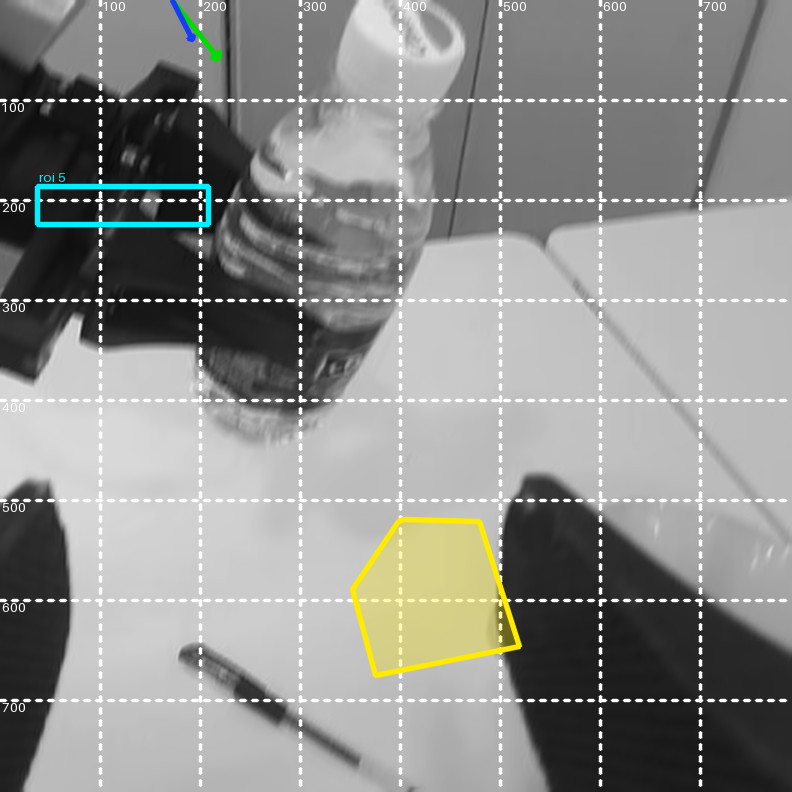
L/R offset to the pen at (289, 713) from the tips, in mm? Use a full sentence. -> Centering the tool tip on the pen at (289, 713) calls for a sideways translation of 8 millimetres to the right.
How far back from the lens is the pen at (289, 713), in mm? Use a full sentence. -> The camera's distance to the pen at (289, 713) comes out to 501 millimetres.
